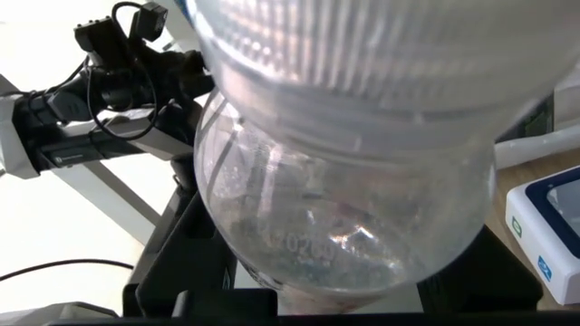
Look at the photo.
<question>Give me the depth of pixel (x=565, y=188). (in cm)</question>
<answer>26.1 centimetres</answer>
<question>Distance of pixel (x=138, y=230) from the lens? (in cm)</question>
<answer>145.7 centimetres</answer>
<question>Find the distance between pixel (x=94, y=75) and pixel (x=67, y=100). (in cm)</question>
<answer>6.0 centimetres</answer>
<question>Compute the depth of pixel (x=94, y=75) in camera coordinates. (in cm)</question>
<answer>38.8 centimetres</answer>
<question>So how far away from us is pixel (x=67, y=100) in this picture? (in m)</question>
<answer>0.405 metres</answer>
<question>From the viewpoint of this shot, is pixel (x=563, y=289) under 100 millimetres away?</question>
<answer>no</answer>
